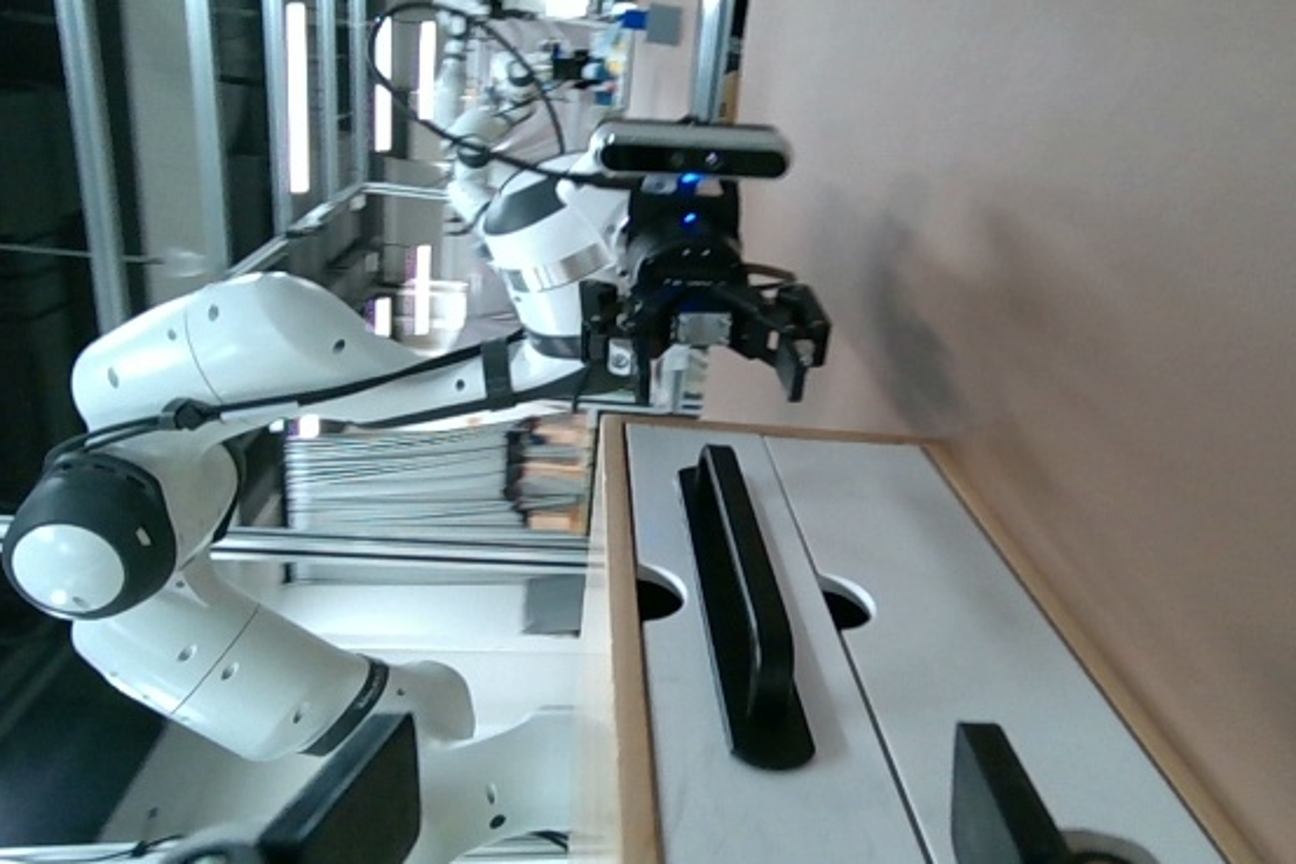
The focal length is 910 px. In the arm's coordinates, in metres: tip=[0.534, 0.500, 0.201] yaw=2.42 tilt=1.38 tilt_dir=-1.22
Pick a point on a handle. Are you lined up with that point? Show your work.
Handle: pixel (772, 710)
Spot straight below the gripper: right of the image
Gap right in the image ≈ -0.133 m
Gap up in the image ≈ 0.011 m
Image right, in the arm's axes = (cos(yaw), sin(yaw)) = (cos(2.42), sin(2.42)) = (-0.751, 0.661)
Image up, in the arm's axes = (-sin(yaw), cos(yaw)) = (-0.661, -0.751)
Move = gap right * image right + gap up * image up = -0.133 * (-0.751, 0.661) + 0.011 * (-0.661, -0.751) = (0.093, -0.096) m
Goal = tip + move = (0.534, 0.500) + (0.093, -0.096) = (0.627, 0.404) m
Length of the move = sqrt(0.093^2 + (-0.096)^2) = 0.134 m
Lined up (within 0.02 m)? 0.134 >= 0.02, so no
